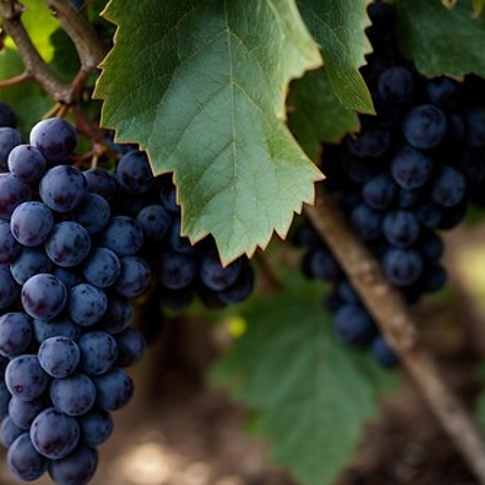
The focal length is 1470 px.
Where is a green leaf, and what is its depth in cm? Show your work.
Location: (303, 385)
Opposite edges: (268, 298), (338, 474)
Apparent size = sqrt((338 - 268)^2 + (474 - 298)^2) = 189 px
Actual size ≈ 9.7 cm
Distance from the camera = focal length * actual size / apparent size = 1470 * 9.7 / 189 = 75.4 cm
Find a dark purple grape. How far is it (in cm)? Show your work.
Location: (54, 433)
Opposite edges: (39, 413), (68, 452)
Apparent size = sqrt((68 - 39)^2 + (452 - 413)^2) = 49 px
Actual size ≈ 1.7 cm
Distance from the camera = focal length * actual size / apparent size = 1470 * 1.7 / 49 = 51.0 cm
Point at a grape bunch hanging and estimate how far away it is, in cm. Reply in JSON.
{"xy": [52, 277], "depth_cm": 51.9}
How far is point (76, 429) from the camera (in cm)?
52.3
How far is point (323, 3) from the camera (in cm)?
52.1
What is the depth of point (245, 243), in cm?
51.5
